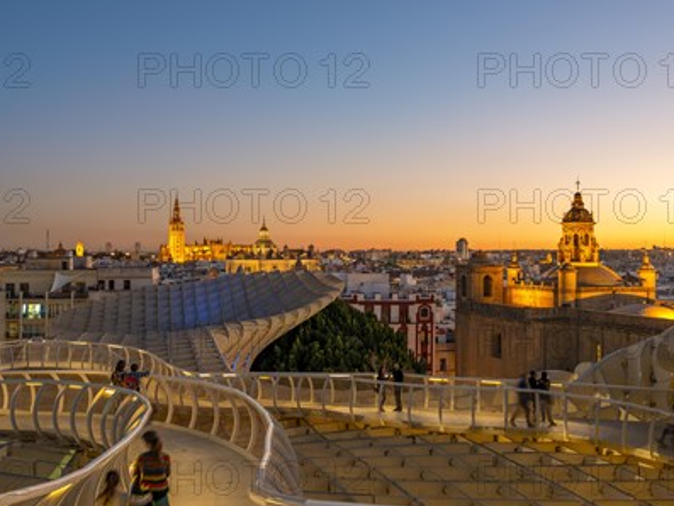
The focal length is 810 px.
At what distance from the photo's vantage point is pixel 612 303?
54204 mm

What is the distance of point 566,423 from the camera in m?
11.5

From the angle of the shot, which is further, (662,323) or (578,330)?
(578,330)

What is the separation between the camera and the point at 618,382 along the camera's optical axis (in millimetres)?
15514

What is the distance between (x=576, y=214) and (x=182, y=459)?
215ft

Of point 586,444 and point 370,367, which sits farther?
point 370,367

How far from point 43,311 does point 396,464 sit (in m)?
44.4

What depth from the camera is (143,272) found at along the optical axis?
197 ft

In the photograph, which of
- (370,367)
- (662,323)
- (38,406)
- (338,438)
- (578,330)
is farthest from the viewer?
(578,330)

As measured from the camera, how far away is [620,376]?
51.0 feet

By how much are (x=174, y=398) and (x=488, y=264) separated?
5124 centimetres

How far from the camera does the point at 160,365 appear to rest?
1500cm

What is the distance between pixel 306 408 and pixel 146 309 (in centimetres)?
2262

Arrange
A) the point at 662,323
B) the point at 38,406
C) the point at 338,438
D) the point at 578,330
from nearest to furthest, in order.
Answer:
the point at 38,406
the point at 338,438
the point at 662,323
the point at 578,330

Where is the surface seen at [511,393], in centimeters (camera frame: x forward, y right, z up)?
(1182, 253, -204)

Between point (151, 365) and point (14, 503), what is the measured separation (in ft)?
38.5

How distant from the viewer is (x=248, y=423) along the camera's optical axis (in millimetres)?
10095

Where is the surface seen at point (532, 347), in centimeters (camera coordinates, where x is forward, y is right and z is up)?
(5174, 1237, -599)

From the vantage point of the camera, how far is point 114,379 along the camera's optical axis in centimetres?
1193

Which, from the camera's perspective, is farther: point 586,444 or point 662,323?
point 662,323

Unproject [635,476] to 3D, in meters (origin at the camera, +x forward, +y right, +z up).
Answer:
(10.84, 3.95, -2.96)

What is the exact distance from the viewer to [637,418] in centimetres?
1102

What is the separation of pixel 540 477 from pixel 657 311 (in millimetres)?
38774
